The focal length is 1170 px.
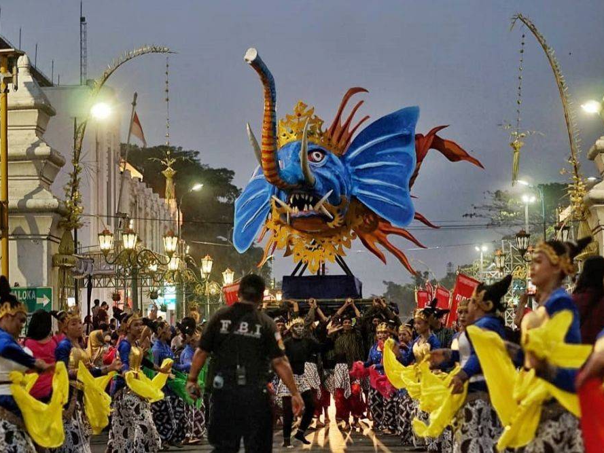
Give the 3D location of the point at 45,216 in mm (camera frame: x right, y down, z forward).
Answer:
(-3928, -156, 17782)

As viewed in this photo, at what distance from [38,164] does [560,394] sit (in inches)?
489

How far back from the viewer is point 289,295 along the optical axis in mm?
22858

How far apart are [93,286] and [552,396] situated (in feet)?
114

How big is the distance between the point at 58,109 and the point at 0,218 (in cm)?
2925

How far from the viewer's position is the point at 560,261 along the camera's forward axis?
796 cm

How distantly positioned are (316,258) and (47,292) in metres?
6.84

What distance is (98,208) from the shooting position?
4993 centimetres

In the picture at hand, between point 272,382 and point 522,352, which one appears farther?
point 272,382

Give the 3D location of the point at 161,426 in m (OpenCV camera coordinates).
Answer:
(-2.14, 3.06, 17.74)

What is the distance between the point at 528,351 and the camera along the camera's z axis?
7.43m

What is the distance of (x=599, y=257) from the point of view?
8934 millimetres

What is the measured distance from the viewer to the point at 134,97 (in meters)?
47.1

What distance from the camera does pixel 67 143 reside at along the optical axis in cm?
4421

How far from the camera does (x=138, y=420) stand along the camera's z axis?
1492 centimetres

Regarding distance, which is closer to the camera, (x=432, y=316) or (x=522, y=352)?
(x=522, y=352)

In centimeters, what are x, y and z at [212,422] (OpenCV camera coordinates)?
(-74, 162, 962)

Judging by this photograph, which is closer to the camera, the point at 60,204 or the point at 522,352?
the point at 522,352

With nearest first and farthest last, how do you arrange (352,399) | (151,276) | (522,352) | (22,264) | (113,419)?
(522,352) → (113,419) → (22,264) → (352,399) → (151,276)

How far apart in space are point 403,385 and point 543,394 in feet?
25.6

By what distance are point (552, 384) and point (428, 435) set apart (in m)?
3.50

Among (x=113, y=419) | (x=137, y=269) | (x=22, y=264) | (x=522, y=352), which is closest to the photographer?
(x=522, y=352)

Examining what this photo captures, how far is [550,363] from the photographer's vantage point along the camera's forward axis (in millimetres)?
7394
